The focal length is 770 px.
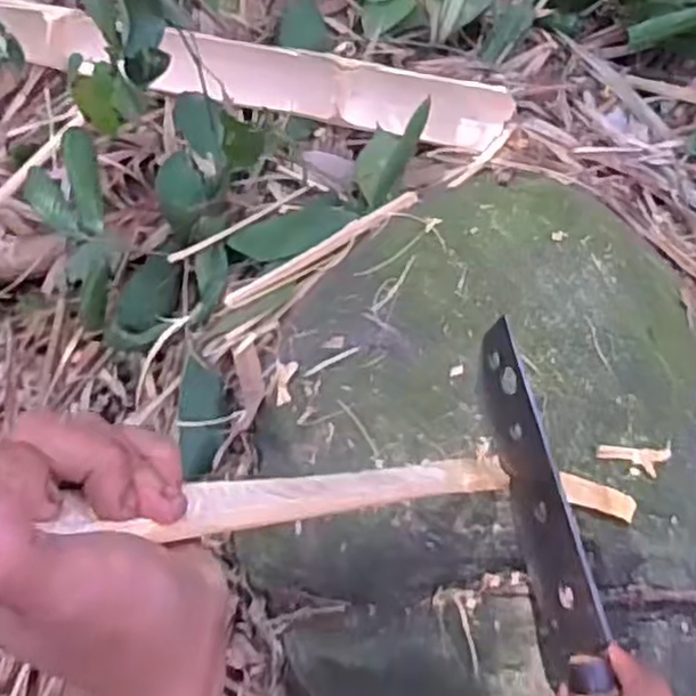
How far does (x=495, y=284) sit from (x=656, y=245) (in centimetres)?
25.6

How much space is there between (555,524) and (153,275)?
1.652 feet

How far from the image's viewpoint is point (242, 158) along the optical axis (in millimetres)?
729

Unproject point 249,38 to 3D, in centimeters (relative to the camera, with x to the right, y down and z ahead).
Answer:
(-14.9, -46.8, 112.9)

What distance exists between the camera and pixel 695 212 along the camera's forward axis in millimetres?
845

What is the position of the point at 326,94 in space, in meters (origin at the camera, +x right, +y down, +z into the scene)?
(-0.028, -0.330, 0.970)

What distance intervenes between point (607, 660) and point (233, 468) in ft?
1.232

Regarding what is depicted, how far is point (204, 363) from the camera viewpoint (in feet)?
2.631

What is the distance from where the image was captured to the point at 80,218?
807mm

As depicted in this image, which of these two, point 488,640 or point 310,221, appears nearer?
point 488,640

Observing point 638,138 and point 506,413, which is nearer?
point 506,413

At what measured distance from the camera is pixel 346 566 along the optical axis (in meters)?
0.635

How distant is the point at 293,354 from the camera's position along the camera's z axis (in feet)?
2.395

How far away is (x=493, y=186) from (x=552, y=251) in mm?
113

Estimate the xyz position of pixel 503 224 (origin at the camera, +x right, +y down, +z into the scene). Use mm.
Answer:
(144, -114, 690)

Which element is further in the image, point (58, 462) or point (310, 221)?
point (310, 221)

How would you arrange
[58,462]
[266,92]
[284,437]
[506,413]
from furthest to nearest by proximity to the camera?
[266,92] > [284,437] > [506,413] > [58,462]

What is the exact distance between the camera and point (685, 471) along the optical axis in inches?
24.16

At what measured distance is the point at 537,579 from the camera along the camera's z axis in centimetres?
55.8

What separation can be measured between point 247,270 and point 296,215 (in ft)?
0.254

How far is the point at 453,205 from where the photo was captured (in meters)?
0.736

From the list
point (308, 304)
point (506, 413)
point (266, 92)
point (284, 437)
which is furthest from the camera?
point (266, 92)

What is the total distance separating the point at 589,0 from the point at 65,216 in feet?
2.577
